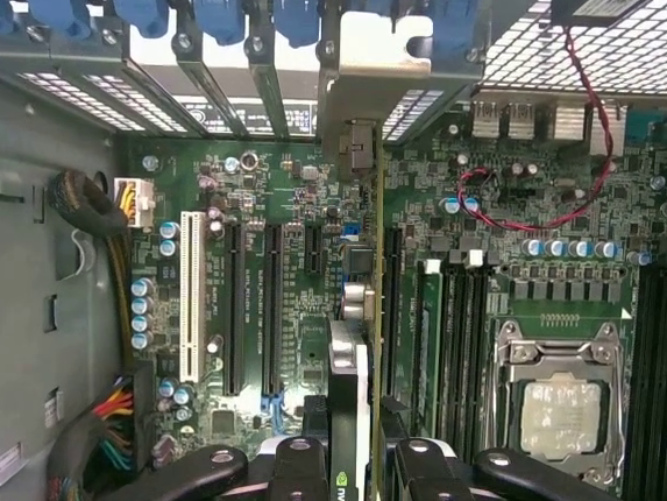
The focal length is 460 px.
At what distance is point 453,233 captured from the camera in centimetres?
24.5

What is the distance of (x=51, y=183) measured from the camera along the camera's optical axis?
0.578 feet

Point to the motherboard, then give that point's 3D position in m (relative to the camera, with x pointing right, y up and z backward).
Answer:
(248, 192), at (-0.044, 0.030, -0.240)

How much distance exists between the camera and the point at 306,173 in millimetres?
240

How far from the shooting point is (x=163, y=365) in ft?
0.771

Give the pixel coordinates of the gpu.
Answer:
(356,366)

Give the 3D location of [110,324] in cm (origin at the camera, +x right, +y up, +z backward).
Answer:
(-11.3, -3.7, -22.9)

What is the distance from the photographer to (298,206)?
241 millimetres

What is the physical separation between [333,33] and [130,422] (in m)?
0.196

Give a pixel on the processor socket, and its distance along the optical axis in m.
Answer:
(556, 407), 0.244 m

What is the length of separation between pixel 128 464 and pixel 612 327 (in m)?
0.263

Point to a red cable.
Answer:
(522, 226)

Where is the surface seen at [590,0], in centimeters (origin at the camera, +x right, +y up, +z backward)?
(5.7, 5.5, -10.3)

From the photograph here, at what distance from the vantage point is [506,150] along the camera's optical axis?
0.797 ft

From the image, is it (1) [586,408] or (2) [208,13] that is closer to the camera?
(2) [208,13]

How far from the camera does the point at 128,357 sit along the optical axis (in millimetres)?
236

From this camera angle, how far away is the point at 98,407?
0.197 meters

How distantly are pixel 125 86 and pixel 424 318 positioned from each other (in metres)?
0.173

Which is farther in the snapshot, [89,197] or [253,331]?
[253,331]

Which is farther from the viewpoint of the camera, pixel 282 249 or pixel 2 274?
pixel 282 249
